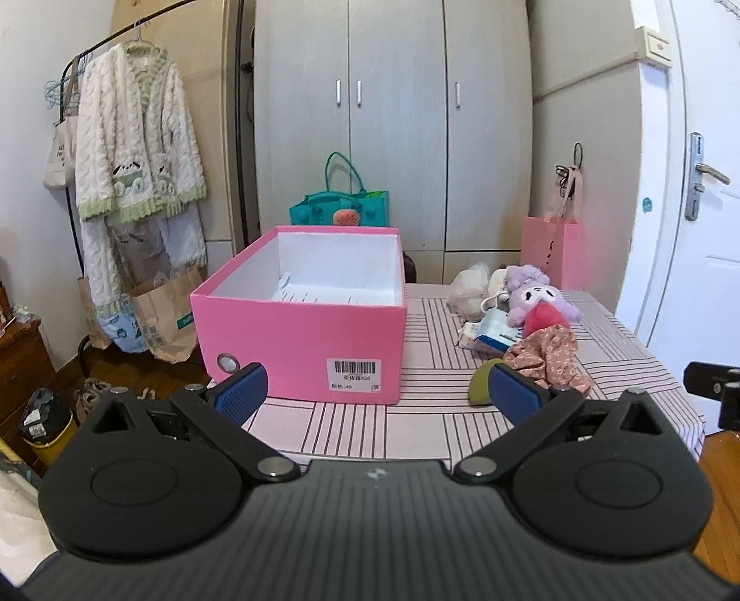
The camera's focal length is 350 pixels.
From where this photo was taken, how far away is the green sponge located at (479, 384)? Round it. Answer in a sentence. It's 13 inches away.
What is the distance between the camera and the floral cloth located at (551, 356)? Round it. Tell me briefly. Maybe 13 inches.
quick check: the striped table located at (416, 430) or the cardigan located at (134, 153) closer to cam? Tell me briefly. Going with the striped table.
